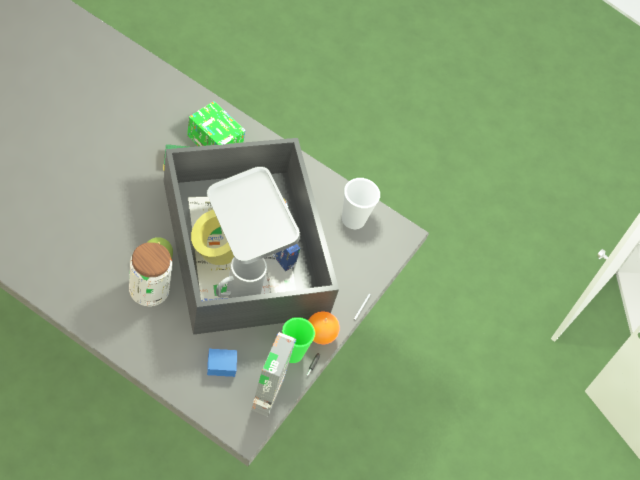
Give me the direct distance from the mug seen at (x=245, y=273) to the box seen at (x=214, y=127). I need it in centimeters. Leave out the unit.
=> 37
Work out which of the spot at pixel (x=382, y=182) and the tray seen at (x=253, y=215) is closer to the camera.
=> tray seen at (x=253, y=215)
Which has more distance from the camera: the spot at pixel (x=321, y=384) or the mug seen at (x=245, y=273)?
=> spot at pixel (x=321, y=384)
What's the distance to the spot at pixel (x=311, y=244) from the camera position? I need it in centimeters. Leave out the unit.
=> 249
Is the box seen at (x=214, y=127) less than 120 cm out from the lens?
=> no
Depth of the spot at pixel (x=152, y=114) from the viewer? I need it in centimeters. Leave out the unit.
=> 268
